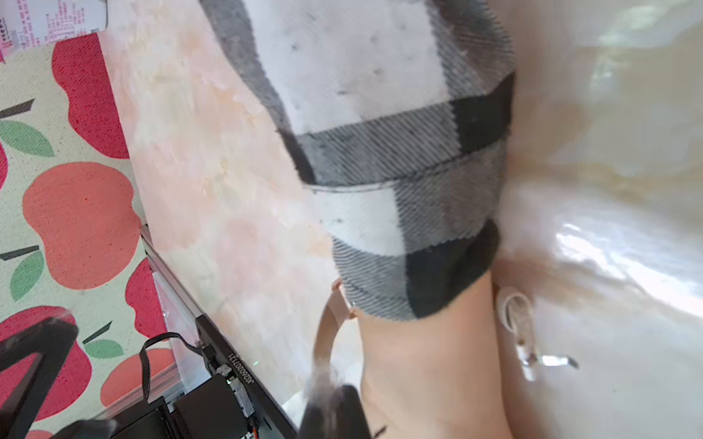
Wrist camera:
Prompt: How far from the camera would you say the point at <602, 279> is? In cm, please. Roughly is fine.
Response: 11

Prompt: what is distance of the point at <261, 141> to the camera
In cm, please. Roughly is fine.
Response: 22

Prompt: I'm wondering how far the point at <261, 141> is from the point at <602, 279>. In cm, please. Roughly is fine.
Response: 16

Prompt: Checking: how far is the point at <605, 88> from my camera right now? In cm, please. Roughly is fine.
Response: 10

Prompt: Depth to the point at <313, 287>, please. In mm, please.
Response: 229

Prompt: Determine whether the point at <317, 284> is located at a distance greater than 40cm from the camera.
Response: No.

